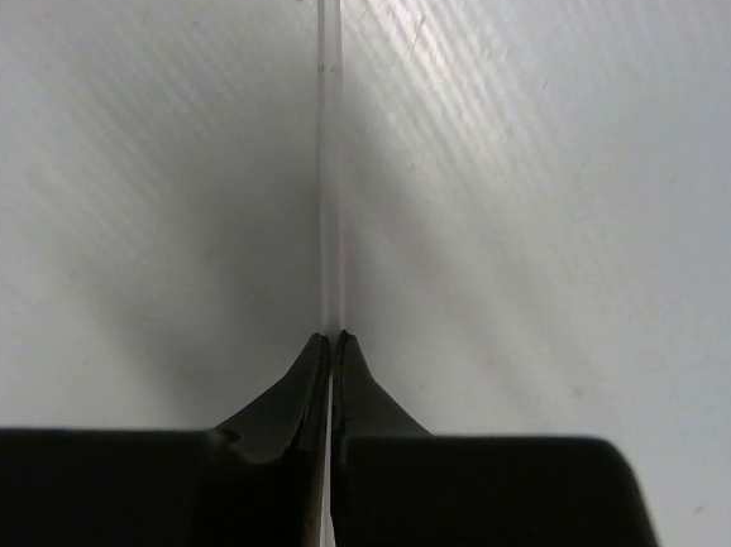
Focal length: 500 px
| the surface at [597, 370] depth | 16.1 centimetres. |
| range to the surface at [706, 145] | 13.7 centimetres. |
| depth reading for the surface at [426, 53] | 12.5 centimetres. |
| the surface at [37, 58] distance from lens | 12.0 centimetres. |
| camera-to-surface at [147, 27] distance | 11.9 centimetres. |
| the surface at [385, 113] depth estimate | 12.9 centimetres. |
